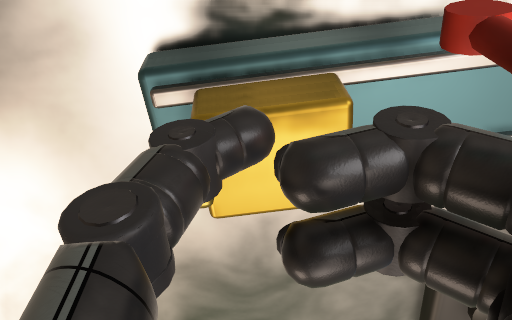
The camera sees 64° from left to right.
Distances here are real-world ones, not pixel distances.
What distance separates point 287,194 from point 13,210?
19.1cm

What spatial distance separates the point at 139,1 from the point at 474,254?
0.147m

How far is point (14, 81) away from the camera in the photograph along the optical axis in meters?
0.179

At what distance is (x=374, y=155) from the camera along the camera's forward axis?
8.2 centimetres

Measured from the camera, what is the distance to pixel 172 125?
0.383ft

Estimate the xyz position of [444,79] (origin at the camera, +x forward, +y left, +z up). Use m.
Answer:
(0.164, -0.075, 0.032)

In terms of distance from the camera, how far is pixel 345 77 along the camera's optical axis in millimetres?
155

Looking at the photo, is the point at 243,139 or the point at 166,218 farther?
the point at 243,139

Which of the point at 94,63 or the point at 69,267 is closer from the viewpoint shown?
the point at 69,267

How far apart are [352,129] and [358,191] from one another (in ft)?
0.047

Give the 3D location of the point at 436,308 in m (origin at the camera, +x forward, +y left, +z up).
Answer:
(0.258, -0.113, -0.093)

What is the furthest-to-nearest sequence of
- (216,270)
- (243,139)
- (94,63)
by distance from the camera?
(216,270) > (94,63) > (243,139)

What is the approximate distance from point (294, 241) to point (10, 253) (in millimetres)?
206

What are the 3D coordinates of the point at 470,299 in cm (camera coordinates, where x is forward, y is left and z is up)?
(8.7, -4.5, -3.0)

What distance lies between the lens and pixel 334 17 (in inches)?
6.80

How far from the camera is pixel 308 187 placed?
8.0cm

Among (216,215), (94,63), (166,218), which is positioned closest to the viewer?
(166,218)

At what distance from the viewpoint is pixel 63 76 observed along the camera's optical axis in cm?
18.0

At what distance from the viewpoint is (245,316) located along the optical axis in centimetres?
27.8

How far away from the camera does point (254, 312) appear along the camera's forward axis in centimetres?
27.6

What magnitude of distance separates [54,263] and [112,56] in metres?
0.123

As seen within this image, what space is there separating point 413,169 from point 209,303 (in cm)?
21.5

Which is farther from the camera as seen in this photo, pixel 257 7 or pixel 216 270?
pixel 216 270
